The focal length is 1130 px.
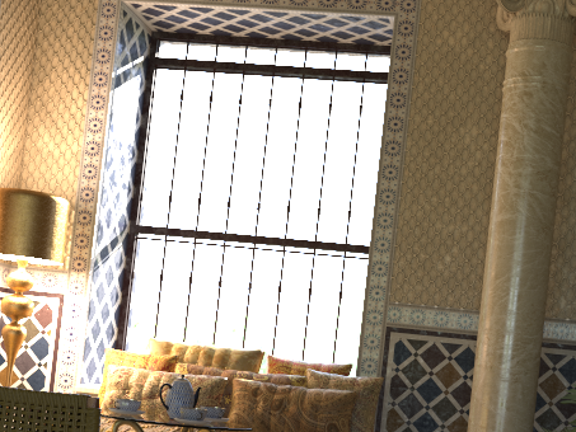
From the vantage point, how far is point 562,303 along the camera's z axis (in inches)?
413

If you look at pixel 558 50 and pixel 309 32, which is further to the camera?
pixel 309 32

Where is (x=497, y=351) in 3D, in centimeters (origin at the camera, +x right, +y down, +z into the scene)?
(182, 117, 964)

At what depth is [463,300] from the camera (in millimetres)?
10691

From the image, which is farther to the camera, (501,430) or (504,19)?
(504,19)

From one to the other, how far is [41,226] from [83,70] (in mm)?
2043

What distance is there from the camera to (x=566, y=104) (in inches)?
398

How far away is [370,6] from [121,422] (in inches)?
213

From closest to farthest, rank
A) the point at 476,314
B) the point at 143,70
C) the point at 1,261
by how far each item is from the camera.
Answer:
the point at 476,314 → the point at 1,261 → the point at 143,70

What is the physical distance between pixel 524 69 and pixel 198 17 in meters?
3.73

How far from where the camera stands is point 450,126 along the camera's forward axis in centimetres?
1099

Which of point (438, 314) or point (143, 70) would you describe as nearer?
point (438, 314)

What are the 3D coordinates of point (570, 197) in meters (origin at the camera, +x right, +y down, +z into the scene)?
(2.67, -0.18, 10.63)

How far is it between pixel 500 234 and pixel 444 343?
1.38 m

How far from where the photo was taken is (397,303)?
1081 centimetres

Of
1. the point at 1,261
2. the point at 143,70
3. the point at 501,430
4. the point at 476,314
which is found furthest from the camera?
the point at 143,70

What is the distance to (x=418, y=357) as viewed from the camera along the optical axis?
10.7 metres

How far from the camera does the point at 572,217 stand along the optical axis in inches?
417

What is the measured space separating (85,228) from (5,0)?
229 cm

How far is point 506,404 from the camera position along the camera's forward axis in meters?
9.55

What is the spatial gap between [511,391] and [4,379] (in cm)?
520

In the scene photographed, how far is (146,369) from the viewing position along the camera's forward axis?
10.7 m

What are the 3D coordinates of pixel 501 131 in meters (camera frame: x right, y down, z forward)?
(1.91, -0.75, 10.11)
